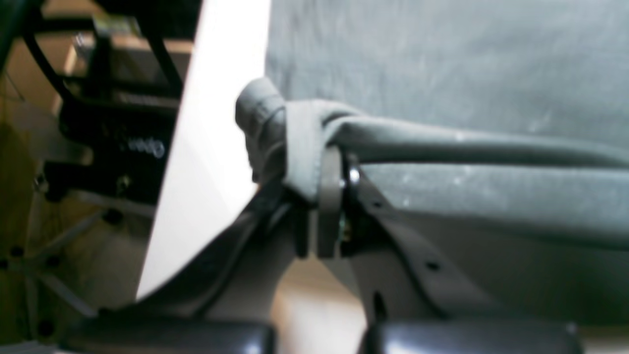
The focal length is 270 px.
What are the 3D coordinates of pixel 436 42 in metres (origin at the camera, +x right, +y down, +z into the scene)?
(0.097, -0.115, 0.222)

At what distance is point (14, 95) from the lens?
1.39m

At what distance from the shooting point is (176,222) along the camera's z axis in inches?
10.40

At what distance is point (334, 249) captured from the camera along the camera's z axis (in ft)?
0.34

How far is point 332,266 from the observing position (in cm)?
22.3

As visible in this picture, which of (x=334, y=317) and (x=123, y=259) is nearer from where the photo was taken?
(x=334, y=317)

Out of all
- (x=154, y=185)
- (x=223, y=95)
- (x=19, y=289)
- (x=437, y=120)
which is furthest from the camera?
(x=19, y=289)

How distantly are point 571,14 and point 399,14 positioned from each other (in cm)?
13.9

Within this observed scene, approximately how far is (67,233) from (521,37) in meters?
1.65

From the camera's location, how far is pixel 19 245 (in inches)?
49.46

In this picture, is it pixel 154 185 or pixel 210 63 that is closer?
pixel 210 63

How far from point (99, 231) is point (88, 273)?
0.19 meters

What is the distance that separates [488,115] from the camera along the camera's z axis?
0.21m

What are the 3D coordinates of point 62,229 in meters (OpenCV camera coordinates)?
(-1.250, 0.241, 1.277)

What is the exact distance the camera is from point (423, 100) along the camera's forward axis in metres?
0.21

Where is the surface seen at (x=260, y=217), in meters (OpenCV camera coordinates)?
(-0.018, 0.011, 0.080)

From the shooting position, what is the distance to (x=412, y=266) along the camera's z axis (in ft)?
0.20

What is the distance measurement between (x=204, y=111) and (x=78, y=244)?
4.752ft

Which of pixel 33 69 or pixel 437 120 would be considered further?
pixel 33 69

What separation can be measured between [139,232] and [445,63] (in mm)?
1374

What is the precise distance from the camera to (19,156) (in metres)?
1.40

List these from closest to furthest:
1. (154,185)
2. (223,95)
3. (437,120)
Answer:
(437,120) < (223,95) < (154,185)
